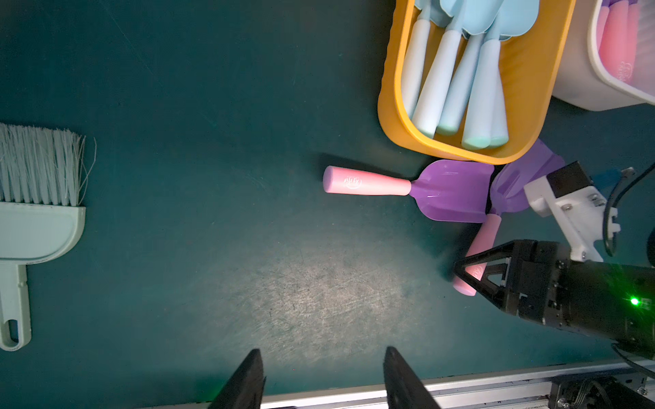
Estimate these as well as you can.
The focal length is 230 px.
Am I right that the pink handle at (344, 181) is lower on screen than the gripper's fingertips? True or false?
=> False.
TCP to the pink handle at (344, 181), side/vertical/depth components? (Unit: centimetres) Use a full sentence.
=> Getting the fingertips onto the pink handle at (344, 181) requires moving 2.0cm right, 1.2cm up and 15.9cm forward.
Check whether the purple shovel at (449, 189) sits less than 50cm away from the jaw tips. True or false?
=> true
